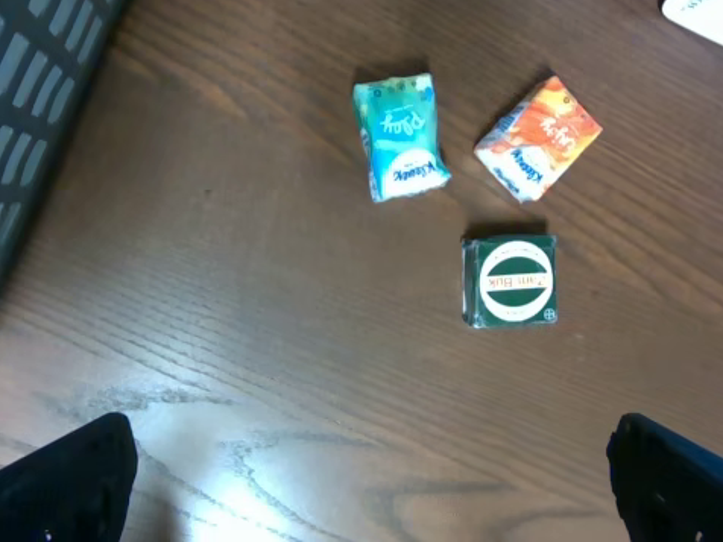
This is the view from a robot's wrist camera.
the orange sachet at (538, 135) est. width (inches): 3
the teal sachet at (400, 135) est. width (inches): 2
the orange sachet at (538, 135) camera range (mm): 333
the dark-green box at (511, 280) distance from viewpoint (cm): 34
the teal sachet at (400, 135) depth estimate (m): 0.31
